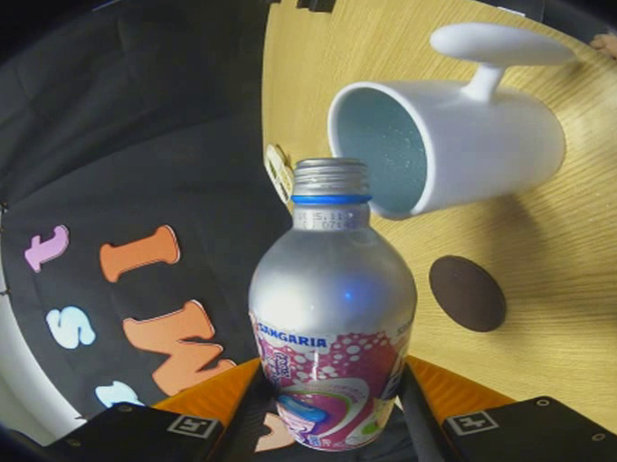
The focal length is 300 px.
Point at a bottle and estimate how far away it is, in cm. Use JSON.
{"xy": [335, 289], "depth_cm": 9.0}
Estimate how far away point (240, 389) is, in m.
0.105
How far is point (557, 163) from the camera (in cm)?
9.4
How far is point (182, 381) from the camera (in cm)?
61.0
